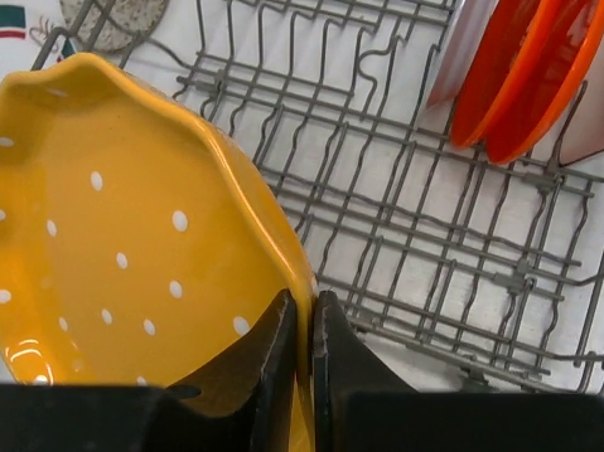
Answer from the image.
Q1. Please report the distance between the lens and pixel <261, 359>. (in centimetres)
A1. Roughly 9.2 cm

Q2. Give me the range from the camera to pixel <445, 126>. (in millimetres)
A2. Roughly 404 mm

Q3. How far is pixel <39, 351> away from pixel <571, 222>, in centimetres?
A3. Roughly 36.3 cm

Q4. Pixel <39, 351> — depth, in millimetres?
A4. Roughly 245 mm

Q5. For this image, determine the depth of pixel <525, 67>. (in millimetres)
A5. Roughly 272 mm

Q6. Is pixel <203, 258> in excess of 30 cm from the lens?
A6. No

